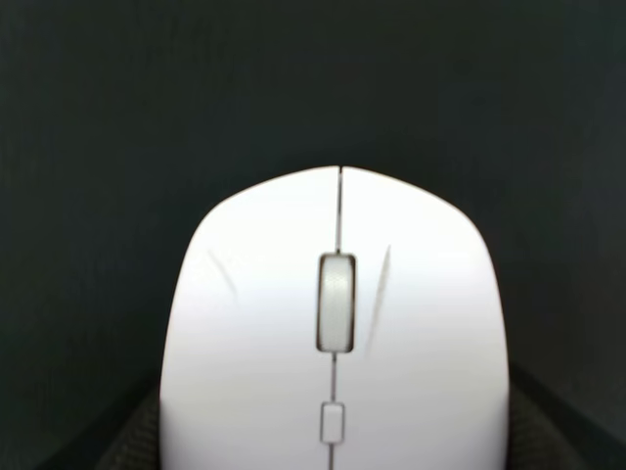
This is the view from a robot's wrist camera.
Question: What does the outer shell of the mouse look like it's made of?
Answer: Smooth plastic

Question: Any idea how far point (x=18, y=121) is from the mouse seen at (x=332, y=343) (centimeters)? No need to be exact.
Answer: Somewhere around 7 cm.

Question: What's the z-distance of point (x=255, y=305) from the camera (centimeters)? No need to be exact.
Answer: Looks like 10 cm.

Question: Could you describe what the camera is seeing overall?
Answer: A white computer mouse with a scroll wheel and a small button behind it fills the lower middle of the view. The background around it is dark, nearly black, and mostly featureless.

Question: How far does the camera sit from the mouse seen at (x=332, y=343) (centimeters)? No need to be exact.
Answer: The depth is 10 cm.

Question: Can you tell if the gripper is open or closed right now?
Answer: No, the gripper's fingers can't be made out clearly enough to tell.

